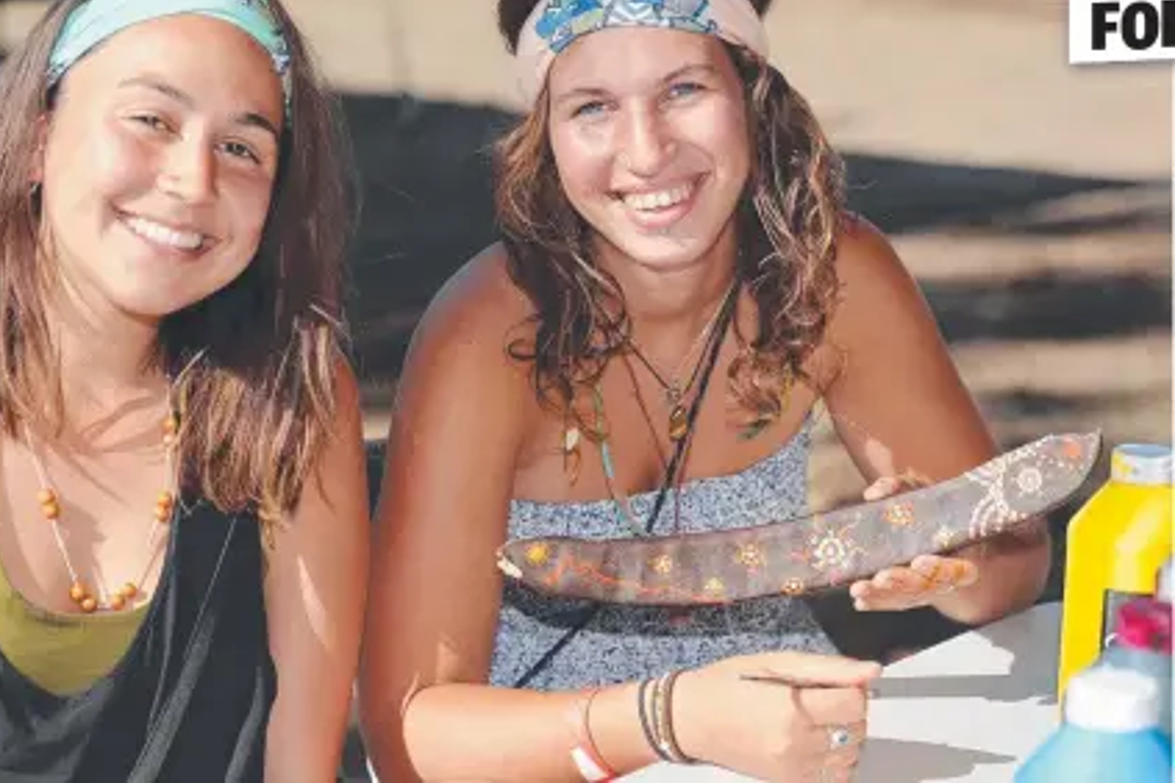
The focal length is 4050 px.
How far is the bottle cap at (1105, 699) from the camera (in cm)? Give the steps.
Opposite edges: (1063, 701), (1159, 701)
Actual size: about 4.9 cm
Apparent size = 1159 - 1063 = 96 px
Depth = focal length * actual size / apparent size = 4050 * 4.9 / 96 = 206.7 cm
